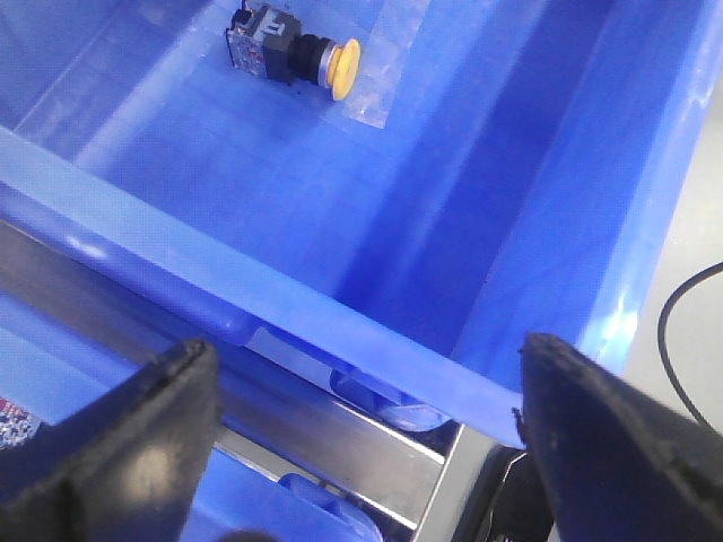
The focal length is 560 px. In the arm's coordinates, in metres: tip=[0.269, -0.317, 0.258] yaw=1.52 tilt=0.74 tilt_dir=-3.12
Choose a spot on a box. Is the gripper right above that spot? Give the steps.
Box: pixel (339, 328)
Going straight down, the gripper lands at: (370, 443)
Error right in the picture ≈ -0.008 m
Error up in the picture ≈ 0.027 m
Picture right, in the arm's axes = (cos(yaw), sin(yaw)) = (cos(1.52), sin(1.52)) = (0.051, 0.999)
Picture up, in the arm's axes = (-sin(yaw), cos(yaw)) = (-0.999, 0.051)
Move = error right · picture right + error up · picture up = -0.008 · (0.051, 0.999) + 0.027 · (-0.999, 0.051) = (-0.027, -0.007) m
Goal = tip + move = (0.269, -0.317) + (-0.027, -0.007) = (0.242, -0.324) m
Length of the move = √((-0.027)² + (-0.007)²) = 0.028 m
Lined up (within 0.02 m)? 0.028 ≥ 0.02, so no
